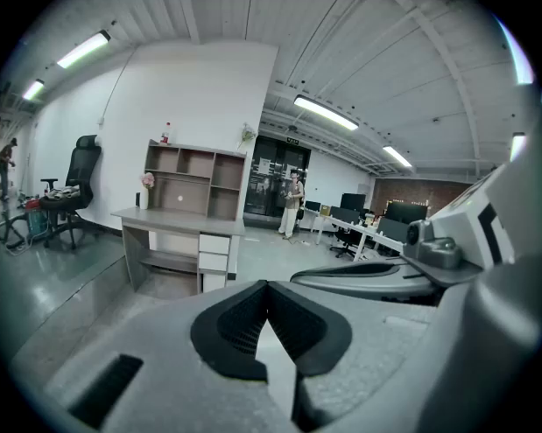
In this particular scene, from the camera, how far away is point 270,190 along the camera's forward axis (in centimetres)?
390.1

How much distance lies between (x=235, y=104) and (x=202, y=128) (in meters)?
0.389

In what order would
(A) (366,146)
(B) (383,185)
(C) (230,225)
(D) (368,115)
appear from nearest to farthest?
(C) (230,225)
(D) (368,115)
(A) (366,146)
(B) (383,185)

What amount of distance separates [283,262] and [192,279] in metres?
1.313

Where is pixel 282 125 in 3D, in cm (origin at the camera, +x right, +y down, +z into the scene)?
(30.4, -238.5, 304.5)

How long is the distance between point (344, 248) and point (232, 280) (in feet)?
8.031

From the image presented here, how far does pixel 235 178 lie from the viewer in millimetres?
1152

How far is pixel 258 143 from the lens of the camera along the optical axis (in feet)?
11.755

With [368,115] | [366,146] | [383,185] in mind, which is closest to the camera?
[368,115]

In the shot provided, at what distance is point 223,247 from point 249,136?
920 mm

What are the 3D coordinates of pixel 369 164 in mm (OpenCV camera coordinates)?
(3448, -1828, 3806)

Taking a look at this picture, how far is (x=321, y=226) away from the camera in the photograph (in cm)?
314.5

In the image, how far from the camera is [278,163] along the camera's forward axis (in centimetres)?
381.1

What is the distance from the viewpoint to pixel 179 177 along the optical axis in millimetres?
1024

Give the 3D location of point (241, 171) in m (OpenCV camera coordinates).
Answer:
(-0.271, -0.417, 1.151)

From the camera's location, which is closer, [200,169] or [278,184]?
[200,169]

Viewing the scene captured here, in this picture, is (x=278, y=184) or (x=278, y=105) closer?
(x=278, y=105)

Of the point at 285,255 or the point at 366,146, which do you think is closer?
the point at 285,255

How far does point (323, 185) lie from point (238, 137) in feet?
12.251

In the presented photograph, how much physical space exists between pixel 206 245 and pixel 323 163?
436.7cm

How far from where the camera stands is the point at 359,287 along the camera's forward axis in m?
0.075

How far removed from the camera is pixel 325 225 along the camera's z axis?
4.311 meters

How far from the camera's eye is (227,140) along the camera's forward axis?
3.486 ft
